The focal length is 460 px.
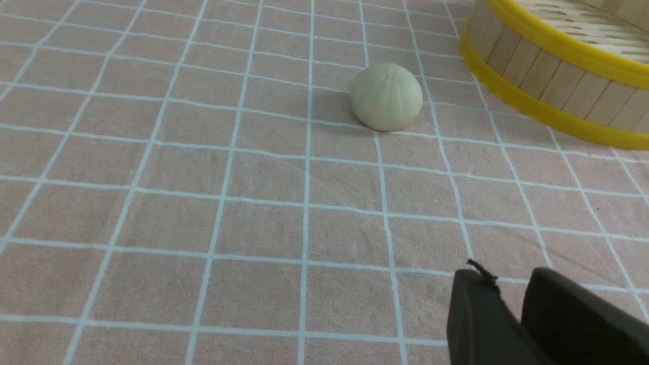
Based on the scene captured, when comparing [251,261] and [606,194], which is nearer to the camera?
[251,261]

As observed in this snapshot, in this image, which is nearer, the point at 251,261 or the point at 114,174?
the point at 251,261

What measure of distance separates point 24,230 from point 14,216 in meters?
0.011

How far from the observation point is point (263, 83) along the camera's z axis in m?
0.343

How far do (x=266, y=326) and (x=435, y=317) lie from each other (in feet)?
0.280

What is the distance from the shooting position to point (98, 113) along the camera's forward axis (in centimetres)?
29.3

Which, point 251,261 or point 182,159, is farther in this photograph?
point 182,159

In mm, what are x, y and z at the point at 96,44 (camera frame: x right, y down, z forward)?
(-171, -107, 341)

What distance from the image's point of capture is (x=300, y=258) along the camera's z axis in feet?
0.799

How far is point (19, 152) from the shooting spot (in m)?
0.261

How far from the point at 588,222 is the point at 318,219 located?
180 millimetres

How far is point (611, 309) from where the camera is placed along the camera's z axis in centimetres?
9.3

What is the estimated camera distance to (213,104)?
31.7cm

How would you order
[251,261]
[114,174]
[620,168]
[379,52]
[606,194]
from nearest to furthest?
[251,261]
[114,174]
[606,194]
[620,168]
[379,52]

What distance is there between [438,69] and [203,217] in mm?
255

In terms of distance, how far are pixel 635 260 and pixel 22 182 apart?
1.183 ft

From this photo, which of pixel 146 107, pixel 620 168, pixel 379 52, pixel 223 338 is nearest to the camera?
pixel 223 338

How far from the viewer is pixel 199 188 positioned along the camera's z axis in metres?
0.264

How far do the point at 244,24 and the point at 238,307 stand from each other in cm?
26.8

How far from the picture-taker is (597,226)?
0.300 metres

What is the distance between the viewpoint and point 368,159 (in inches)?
12.04

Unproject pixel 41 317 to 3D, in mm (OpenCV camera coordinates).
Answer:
(-125, 56, 201)

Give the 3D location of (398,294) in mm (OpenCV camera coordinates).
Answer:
(37, 55, 239)
